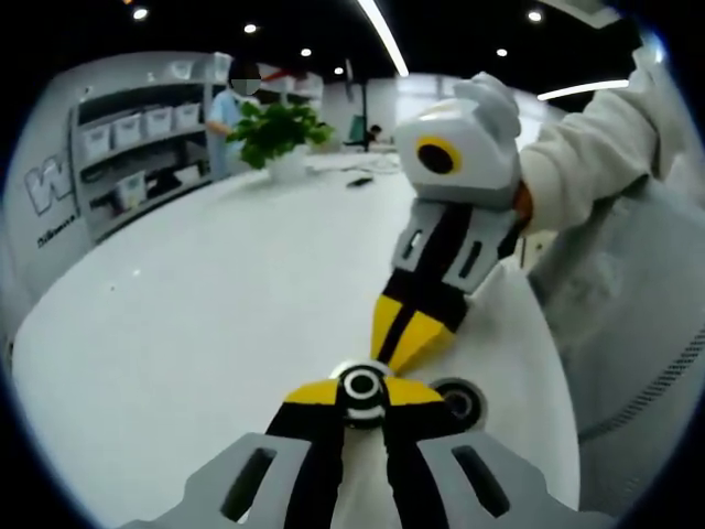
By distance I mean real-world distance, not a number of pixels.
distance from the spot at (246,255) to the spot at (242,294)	9.3 centimeters
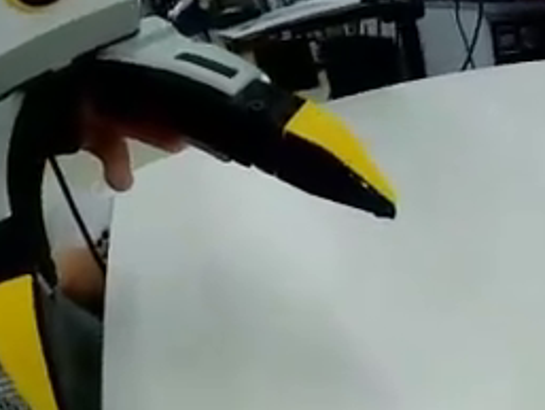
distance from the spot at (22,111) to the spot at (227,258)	16.0 centimeters
